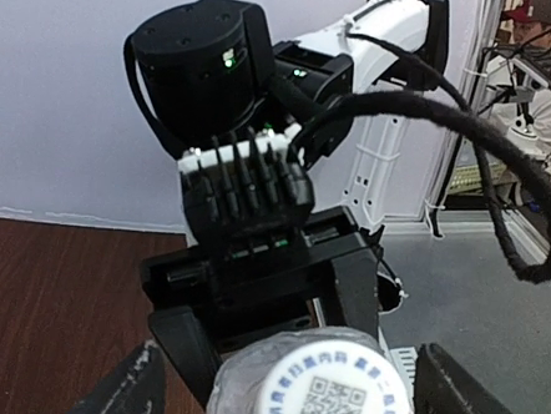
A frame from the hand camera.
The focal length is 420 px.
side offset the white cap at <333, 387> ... 0.008 m to the right
